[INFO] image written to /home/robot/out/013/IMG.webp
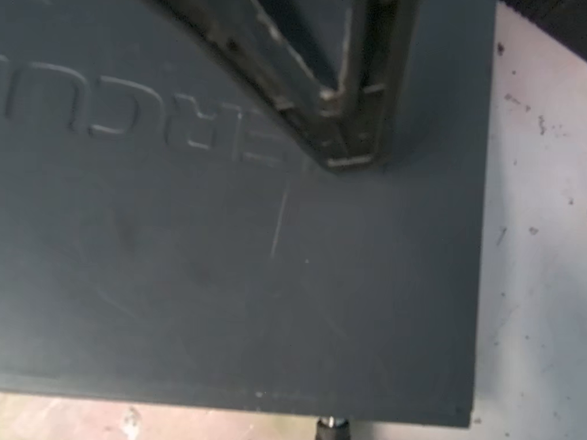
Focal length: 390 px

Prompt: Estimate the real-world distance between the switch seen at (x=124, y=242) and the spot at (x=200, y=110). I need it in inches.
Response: 1.3in

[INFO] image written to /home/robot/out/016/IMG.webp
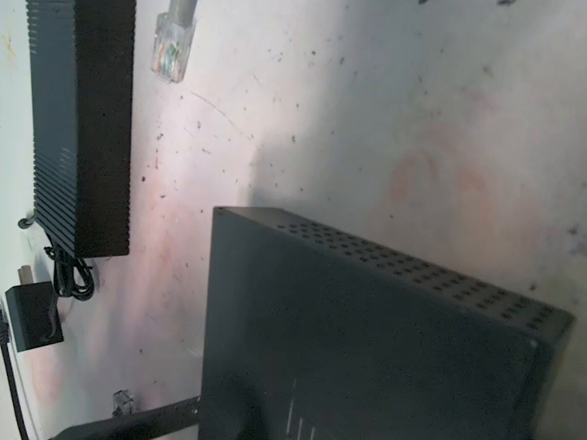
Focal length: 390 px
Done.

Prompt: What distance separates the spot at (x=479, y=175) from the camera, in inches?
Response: 3.8in

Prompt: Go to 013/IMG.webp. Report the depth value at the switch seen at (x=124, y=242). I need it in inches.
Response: 3.5in

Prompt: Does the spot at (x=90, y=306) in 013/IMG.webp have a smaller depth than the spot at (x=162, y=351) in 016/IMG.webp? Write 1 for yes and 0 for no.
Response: 1

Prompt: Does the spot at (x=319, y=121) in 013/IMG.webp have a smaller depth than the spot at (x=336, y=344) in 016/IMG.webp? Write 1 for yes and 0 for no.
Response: 1

